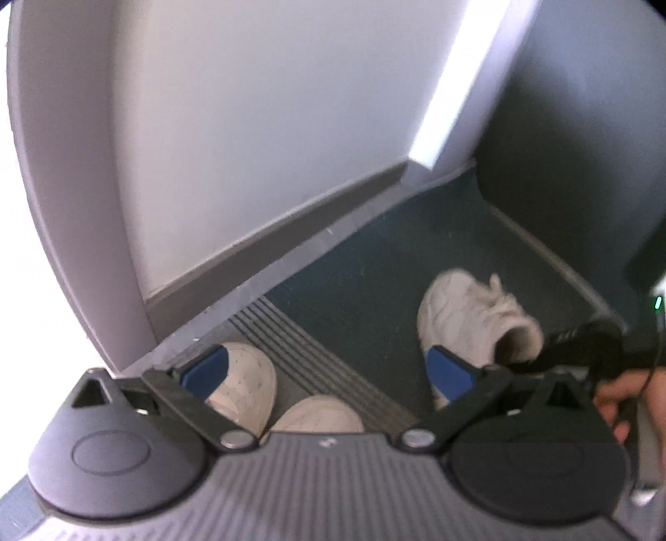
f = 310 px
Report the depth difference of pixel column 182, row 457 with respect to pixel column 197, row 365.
-4.9 cm
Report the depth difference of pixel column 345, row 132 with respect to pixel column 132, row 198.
20.7 cm
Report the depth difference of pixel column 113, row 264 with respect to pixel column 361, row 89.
-15.7 cm
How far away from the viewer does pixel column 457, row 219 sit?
66.4 cm
